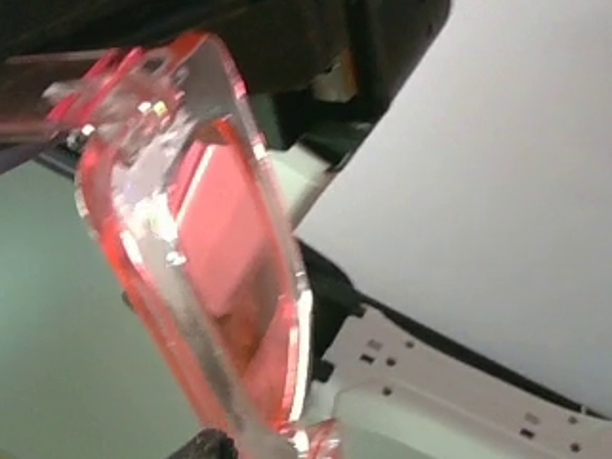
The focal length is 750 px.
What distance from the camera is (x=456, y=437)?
0.433 meters

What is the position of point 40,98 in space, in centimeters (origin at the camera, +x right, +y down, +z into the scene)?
(-3.3, -1.7, 9.9)

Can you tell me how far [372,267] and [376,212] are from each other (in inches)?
3.23

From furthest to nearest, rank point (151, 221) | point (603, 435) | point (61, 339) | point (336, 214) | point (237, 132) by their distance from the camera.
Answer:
point (61, 339), point (336, 214), point (603, 435), point (237, 132), point (151, 221)

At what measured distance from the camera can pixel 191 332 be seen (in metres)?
0.106

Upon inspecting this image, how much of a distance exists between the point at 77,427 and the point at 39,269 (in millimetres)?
317

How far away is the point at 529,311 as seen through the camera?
786 mm

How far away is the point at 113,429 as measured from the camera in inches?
49.58

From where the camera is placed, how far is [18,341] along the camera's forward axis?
1247mm

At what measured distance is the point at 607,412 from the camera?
2.682 ft

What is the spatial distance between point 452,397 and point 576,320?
1.259 ft

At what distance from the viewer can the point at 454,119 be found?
2.287 ft

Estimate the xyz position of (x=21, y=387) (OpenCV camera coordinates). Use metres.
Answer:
(-0.457, 0.258, 1.311)

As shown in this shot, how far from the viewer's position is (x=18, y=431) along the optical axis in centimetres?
138.6

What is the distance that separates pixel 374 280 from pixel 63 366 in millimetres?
598

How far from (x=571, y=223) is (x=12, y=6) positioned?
0.671 meters

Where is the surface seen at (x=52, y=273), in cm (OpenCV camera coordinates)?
(-35.2, 6.1, 112.2)

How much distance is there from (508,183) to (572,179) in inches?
2.49

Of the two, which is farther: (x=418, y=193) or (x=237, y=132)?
(x=418, y=193)

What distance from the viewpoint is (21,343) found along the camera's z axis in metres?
1.244

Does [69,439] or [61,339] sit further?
[69,439]

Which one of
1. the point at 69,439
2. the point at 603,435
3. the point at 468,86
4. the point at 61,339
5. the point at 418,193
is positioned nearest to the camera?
the point at 603,435

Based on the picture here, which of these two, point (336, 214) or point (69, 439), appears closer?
point (336, 214)
